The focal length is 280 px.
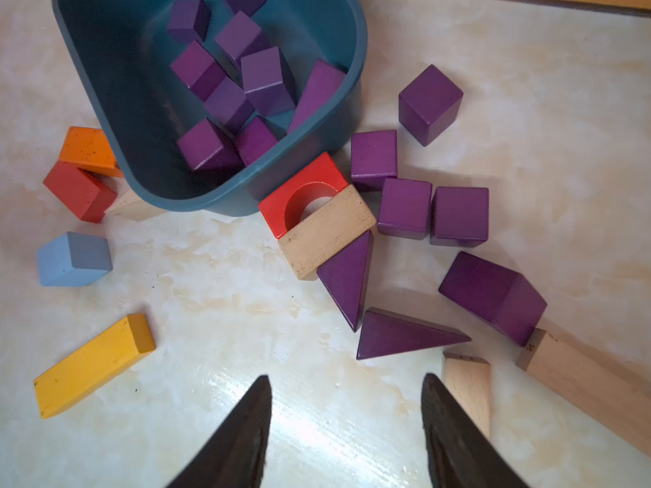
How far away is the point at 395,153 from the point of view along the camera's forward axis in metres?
0.169

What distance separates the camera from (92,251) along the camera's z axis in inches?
9.16

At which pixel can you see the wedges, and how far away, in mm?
(347, 282), 164 mm

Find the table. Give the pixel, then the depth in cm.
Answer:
(585, 126), 16.9 cm

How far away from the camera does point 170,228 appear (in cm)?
23.4

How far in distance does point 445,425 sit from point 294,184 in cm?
14.6

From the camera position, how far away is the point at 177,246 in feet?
0.755

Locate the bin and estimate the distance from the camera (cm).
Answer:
(203, 202), 15.2 cm

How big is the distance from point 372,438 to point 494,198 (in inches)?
6.51

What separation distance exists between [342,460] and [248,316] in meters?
0.107

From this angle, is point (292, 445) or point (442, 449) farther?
point (292, 445)

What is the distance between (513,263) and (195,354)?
23.0 centimetres

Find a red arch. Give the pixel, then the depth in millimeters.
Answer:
(302, 193), 189 millimeters

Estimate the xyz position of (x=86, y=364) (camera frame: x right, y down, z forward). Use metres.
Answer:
(-0.175, 0.082, 0.217)

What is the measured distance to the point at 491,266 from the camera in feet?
0.506

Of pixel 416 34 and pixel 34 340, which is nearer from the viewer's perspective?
pixel 416 34

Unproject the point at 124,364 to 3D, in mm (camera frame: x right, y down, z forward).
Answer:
(-145, 81, 211)

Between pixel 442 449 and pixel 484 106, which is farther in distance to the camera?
pixel 484 106

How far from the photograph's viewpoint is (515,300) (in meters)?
0.146

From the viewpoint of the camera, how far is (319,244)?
172mm

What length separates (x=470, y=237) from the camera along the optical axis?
5.94 inches

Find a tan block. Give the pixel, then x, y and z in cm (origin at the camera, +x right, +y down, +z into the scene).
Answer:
(327, 235), at (0.2, -0.5, 17.1)
